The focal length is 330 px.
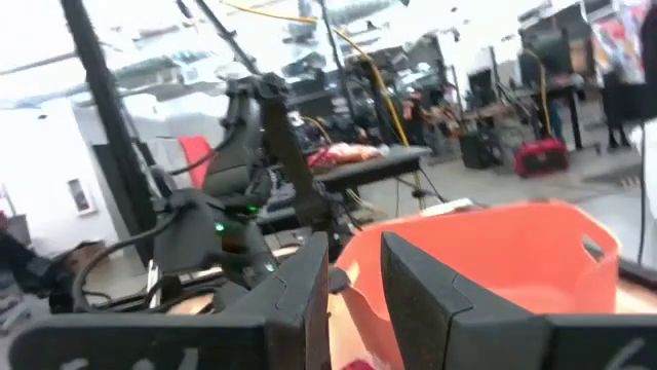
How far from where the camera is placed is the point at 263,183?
0.41m

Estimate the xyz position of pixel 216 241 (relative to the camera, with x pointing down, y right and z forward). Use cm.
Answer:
(4.9, -9.9, 29.9)

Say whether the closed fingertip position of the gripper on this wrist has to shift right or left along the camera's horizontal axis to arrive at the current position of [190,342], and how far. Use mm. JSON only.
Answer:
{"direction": "left", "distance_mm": 25}

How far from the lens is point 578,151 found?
4.15 metres

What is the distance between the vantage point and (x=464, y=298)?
0.06 metres

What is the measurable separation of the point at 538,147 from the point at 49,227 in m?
5.78

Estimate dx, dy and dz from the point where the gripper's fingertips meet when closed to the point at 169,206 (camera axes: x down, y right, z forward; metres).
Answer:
(0.001, -0.165, 0.218)

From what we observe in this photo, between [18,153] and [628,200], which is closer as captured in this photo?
[628,200]

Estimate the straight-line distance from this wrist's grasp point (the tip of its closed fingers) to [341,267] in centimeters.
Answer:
33.5

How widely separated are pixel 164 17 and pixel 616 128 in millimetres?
5538

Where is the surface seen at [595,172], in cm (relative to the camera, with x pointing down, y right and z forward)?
(-14.1, 270.1, 328.6)

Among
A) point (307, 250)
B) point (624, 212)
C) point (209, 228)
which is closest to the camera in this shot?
point (307, 250)

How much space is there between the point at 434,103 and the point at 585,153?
1950mm

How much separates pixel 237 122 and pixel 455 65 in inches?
194.90

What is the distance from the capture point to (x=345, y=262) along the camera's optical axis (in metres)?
0.45

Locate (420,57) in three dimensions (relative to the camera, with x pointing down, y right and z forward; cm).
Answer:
(-184.5, 135.0, 472.8)

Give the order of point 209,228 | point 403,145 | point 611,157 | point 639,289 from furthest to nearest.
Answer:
1. point 611,157
2. point 403,145
3. point 639,289
4. point 209,228

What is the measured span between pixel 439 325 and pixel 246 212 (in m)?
0.33

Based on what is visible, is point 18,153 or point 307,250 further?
point 18,153

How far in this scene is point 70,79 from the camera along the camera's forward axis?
3.99 metres

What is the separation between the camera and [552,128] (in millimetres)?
3853

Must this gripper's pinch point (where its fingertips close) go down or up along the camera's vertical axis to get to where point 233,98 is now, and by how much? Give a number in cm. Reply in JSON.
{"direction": "up", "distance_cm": 15.1}

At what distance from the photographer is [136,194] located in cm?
69.6

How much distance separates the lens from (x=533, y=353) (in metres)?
0.04

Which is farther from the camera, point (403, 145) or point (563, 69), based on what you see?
point (563, 69)

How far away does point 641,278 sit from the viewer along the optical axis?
39.0 cm

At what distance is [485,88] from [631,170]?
1880mm
